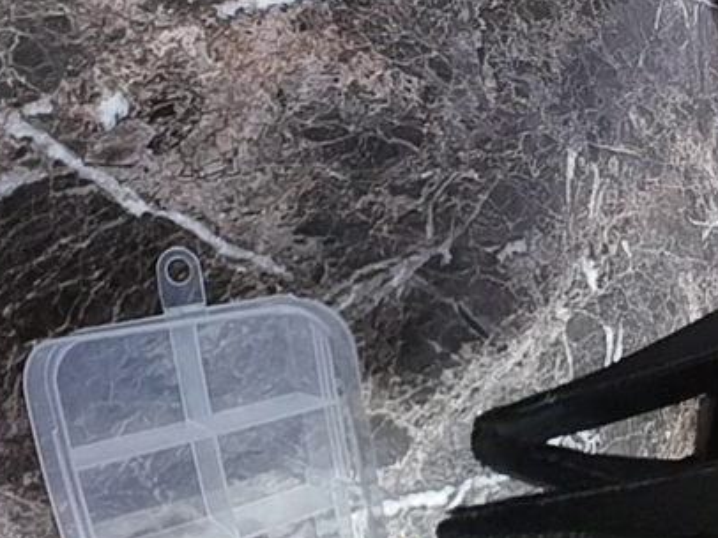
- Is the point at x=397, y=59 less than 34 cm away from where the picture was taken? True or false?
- True
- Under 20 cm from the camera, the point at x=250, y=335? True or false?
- True
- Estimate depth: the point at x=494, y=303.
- 19.9 cm
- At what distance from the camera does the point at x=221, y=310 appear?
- 14.8 cm
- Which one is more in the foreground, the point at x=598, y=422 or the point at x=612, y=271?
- The point at x=598, y=422
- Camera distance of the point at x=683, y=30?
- 30.6 cm
